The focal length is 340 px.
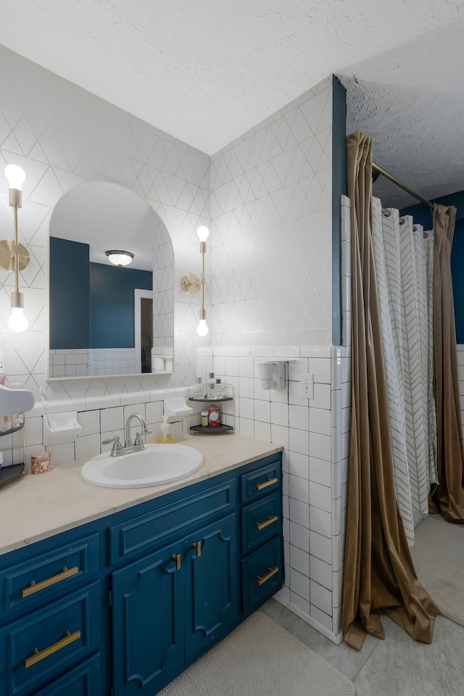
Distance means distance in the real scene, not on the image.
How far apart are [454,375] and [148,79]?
2.73 metres

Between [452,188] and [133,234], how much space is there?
2508mm

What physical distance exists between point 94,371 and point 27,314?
15.3 inches

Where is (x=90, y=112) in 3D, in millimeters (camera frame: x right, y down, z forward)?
(-704, -1174, 1673)

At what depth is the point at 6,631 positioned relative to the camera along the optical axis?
89 cm

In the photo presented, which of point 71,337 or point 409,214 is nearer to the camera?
point 71,337

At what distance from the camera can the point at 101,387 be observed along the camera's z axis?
169 cm

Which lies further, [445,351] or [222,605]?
[445,351]

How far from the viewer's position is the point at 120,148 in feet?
5.82

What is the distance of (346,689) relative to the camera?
1.28m

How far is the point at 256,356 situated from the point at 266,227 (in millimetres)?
721

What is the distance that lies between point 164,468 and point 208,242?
143 cm

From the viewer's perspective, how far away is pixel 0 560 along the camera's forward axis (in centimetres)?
88

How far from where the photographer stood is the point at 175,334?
2.05 metres

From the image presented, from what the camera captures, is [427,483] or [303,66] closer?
[303,66]

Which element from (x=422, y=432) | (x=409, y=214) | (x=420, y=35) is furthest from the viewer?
(x=409, y=214)

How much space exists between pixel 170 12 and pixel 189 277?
1.16 m

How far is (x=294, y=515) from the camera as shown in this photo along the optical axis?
1686 millimetres

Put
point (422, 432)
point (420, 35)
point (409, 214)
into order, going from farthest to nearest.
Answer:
point (409, 214), point (422, 432), point (420, 35)

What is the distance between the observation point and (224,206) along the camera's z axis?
2.13m

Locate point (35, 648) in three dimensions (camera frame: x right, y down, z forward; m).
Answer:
(-0.55, 0.84, 0.94)

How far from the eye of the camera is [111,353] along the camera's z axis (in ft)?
5.64

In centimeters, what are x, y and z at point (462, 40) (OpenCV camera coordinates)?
(94, -125, 137)
